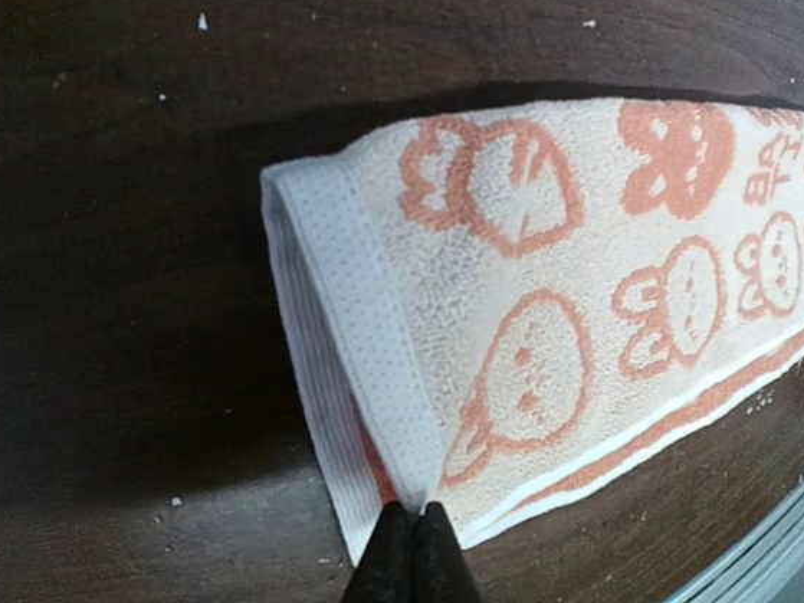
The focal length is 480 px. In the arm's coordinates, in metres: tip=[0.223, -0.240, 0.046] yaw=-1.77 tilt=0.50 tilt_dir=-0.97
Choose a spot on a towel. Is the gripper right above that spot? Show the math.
Towel: at (531, 292)
Going straight down, the gripper lands at: (376, 471)
Error right in the picture ≈ 0.045 m
Error up in the picture ≈ 0.045 m
Picture right, in the arm's axes = (cos(yaw), sin(yaw)) = (cos(-1.77), sin(-1.77)) = (-0.198, -0.980)
Picture up, in the arm's axes = (-sin(yaw), cos(yaw)) = (0.980, -0.198)
Move = error right × picture right + error up × picture up = 0.045 × (-0.198, -0.980) + 0.045 × (0.980, -0.198) = (0.035, -0.053) m
New position = tip + move = (0.223, -0.240) + (0.035, -0.053) = (0.258, -0.293) m
Length of the move = √(0.035² + (-0.053)²) = 0.064 m
Lined up (within 0.02 m)? 0.064 ≥ 0.02, so no
